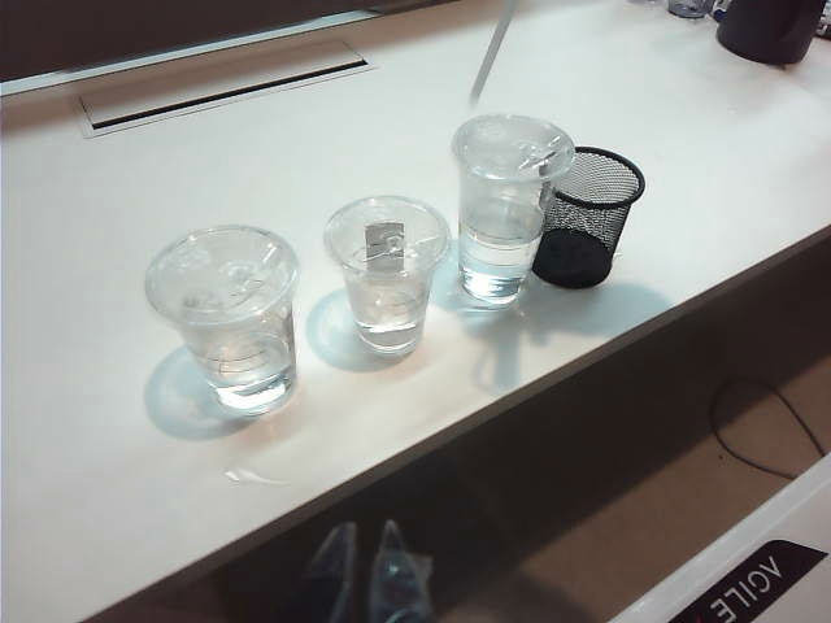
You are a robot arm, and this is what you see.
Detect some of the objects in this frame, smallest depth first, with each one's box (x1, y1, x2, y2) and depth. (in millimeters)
1. clear plastic cup: [145, 226, 299, 415], 386 mm
2. clear plastic cup: [325, 196, 449, 356], 446 mm
3. clear plastic cup: [453, 114, 575, 306], 453 mm
4. black mesh pen holder: [534, 147, 645, 288], 520 mm
5. black mug: [717, 0, 826, 65], 899 mm

